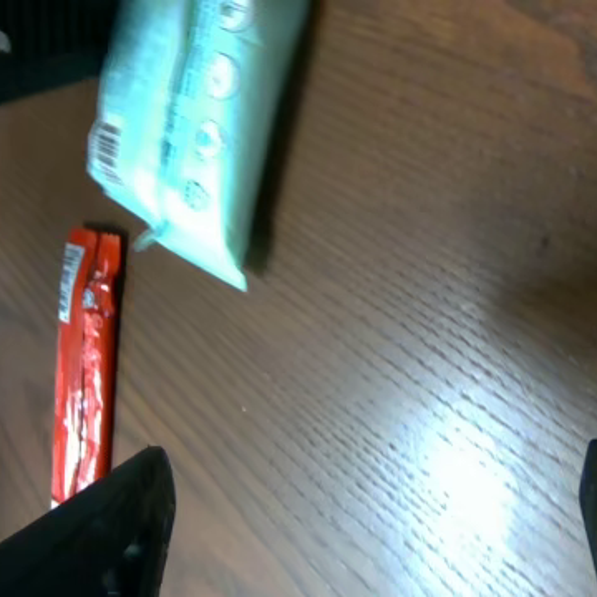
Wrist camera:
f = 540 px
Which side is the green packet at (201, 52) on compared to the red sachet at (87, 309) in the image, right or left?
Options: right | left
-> right
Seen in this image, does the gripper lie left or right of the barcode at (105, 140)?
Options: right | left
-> right
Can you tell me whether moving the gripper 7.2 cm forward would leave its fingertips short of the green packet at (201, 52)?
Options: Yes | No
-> Yes
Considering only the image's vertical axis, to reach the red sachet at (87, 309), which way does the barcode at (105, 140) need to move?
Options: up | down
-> down
